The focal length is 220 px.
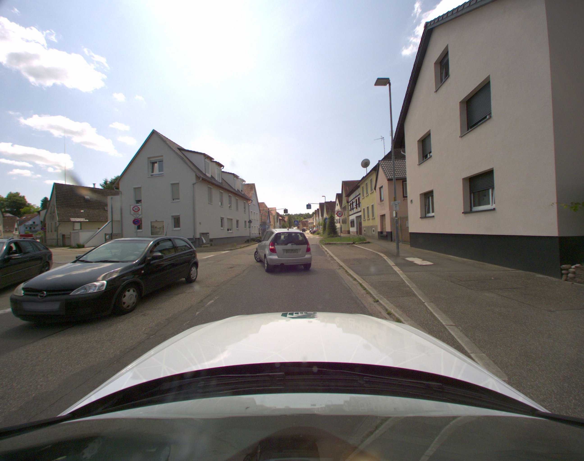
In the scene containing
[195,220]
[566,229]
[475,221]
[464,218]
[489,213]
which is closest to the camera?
[566,229]

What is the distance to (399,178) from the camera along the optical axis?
18.0m

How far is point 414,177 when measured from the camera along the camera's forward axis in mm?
12124

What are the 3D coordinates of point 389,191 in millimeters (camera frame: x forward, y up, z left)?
(18396, 3167, -7891)

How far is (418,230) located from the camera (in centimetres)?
1197

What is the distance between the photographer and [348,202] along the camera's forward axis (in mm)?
43516

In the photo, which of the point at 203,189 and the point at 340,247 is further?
the point at 203,189

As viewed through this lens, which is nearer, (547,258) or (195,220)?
(547,258)

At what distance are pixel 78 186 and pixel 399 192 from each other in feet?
156

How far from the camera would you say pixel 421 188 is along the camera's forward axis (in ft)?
37.4

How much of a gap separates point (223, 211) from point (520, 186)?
24797 mm

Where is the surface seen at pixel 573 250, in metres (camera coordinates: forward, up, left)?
(4.93, -0.48, -6.28)

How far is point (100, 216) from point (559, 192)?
4757 centimetres

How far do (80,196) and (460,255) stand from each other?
4895 centimetres

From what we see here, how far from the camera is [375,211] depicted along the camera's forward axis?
76.4ft

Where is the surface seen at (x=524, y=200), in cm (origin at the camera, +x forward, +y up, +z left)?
(571, 74, -596)

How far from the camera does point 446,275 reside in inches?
232

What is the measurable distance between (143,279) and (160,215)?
63.0ft

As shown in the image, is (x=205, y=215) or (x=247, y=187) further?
(x=247, y=187)

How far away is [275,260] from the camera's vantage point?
769 cm

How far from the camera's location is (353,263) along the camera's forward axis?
30.4ft

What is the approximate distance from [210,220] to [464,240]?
20.9 metres

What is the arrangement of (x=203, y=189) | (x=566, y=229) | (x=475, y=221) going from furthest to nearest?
(x=203, y=189) → (x=475, y=221) → (x=566, y=229)
